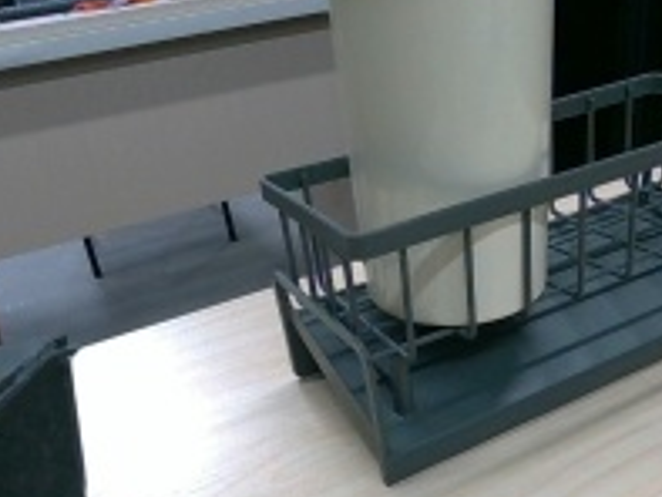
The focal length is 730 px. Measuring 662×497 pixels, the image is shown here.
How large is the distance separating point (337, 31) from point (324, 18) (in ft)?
4.49

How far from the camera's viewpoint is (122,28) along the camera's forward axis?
1.37 metres

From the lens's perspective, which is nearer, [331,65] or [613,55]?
[613,55]

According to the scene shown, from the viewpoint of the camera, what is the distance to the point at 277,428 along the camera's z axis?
12.51 inches

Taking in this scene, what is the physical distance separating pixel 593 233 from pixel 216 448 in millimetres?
211

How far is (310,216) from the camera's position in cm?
26.5

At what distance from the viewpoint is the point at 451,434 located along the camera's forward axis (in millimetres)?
276

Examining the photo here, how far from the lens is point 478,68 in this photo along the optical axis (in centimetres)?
24.3

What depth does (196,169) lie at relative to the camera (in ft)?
5.13

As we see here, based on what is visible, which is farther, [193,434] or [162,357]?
[162,357]

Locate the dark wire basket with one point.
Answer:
[593, 317]

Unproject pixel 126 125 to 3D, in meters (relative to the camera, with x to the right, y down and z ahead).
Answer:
(-0.401, -0.239, 1.469)

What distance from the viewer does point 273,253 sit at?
216.8 centimetres

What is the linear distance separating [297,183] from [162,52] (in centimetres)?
122.6

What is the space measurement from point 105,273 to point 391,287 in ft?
6.63

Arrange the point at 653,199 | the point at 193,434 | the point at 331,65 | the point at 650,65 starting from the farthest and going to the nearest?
the point at 331,65
the point at 650,65
the point at 653,199
the point at 193,434

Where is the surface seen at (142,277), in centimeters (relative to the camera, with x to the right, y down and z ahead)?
(-54.1, 8.6, 212.9)

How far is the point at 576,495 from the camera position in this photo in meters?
0.25
